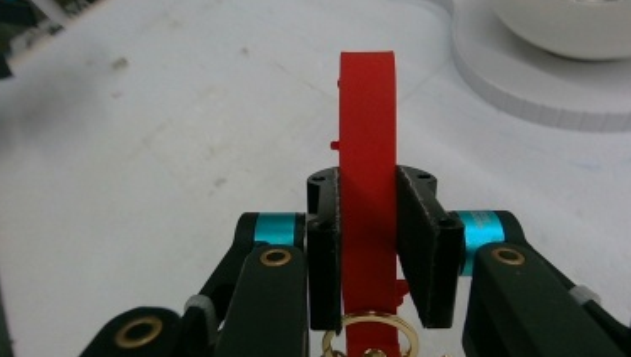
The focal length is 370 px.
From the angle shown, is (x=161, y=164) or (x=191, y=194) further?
(x=161, y=164)

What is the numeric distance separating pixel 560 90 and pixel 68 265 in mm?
328

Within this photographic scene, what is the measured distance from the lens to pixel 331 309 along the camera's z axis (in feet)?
0.260

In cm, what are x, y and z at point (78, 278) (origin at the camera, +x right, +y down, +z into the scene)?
(-15.6, 6.6, 24.5)

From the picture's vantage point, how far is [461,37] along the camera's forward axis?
0.796 feet

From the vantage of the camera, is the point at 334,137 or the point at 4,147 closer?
the point at 334,137

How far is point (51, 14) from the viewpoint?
5.967 feet

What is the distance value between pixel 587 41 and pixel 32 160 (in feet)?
1.407

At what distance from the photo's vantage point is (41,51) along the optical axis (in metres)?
0.487

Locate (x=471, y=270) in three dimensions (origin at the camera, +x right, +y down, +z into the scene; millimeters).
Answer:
(34, 20, 78)

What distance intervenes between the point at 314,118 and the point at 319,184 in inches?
6.68

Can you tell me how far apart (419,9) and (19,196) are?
0.368 meters

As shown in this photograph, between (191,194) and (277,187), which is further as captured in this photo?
(191,194)

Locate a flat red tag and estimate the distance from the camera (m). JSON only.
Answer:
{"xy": [368, 143], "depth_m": 0.101}

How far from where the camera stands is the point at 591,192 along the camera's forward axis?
174 millimetres

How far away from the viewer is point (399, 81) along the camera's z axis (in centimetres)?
25.5

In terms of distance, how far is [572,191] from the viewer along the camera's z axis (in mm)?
177

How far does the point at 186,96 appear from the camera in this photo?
32.5cm

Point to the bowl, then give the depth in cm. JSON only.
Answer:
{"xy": [587, 17], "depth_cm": 15.9}
